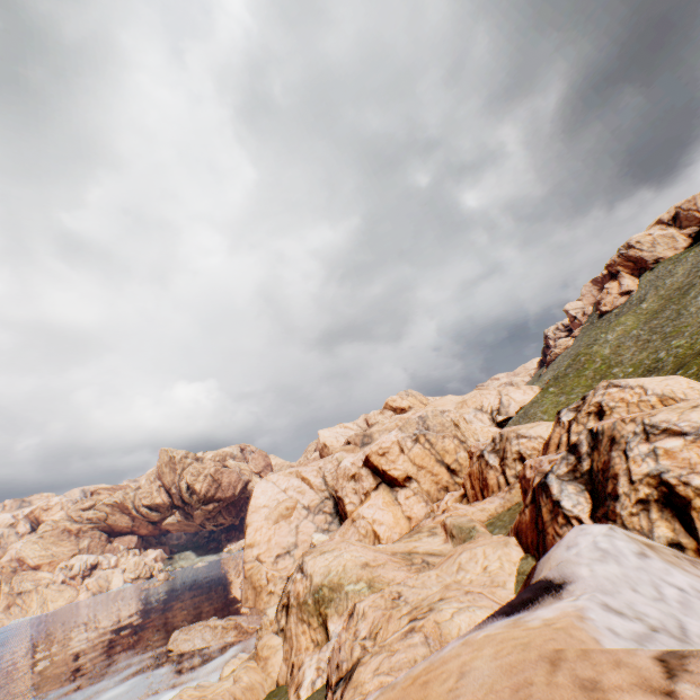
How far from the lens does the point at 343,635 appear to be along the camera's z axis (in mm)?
17839

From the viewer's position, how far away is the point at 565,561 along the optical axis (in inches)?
194

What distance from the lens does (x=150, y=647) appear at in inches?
1954

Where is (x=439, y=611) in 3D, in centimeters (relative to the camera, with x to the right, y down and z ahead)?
(363, 1066, 1465)

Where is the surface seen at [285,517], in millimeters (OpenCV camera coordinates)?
(-12251, 32327, 69360)

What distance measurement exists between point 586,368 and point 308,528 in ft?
202

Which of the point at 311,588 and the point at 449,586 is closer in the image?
the point at 449,586

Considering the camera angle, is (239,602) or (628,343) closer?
(239,602)

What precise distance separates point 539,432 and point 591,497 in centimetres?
2759

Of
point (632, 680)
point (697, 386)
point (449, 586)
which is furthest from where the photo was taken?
point (697, 386)

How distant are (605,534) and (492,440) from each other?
150 feet

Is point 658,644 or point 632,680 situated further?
point 658,644

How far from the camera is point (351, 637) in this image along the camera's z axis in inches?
617

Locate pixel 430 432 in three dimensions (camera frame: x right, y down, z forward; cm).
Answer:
(1484, 1534, 6650)

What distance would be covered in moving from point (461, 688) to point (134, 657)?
64255 mm

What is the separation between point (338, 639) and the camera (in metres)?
17.9

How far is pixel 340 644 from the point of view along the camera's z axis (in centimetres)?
1692

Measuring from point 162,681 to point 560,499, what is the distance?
44.4 meters

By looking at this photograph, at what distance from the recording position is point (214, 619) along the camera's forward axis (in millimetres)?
47147

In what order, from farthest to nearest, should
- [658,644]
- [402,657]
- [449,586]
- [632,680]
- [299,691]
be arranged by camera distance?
[299,691] → [449,586] → [402,657] → [658,644] → [632,680]

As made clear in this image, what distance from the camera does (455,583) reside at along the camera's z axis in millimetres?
17985

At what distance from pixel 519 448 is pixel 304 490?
1781 inches

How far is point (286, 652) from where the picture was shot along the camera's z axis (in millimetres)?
25470
